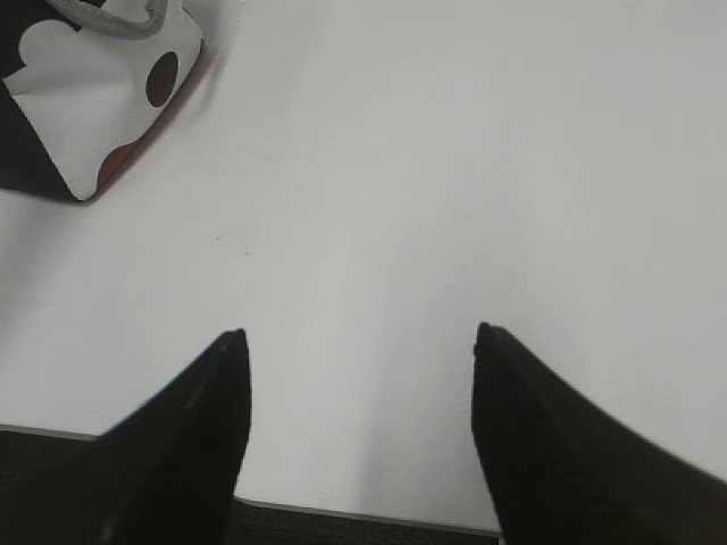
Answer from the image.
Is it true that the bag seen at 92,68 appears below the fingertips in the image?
no
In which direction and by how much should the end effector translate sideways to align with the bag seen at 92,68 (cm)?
left by 18.4 cm
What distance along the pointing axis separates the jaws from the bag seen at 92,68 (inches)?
12.7 in
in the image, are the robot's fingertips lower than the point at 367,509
no
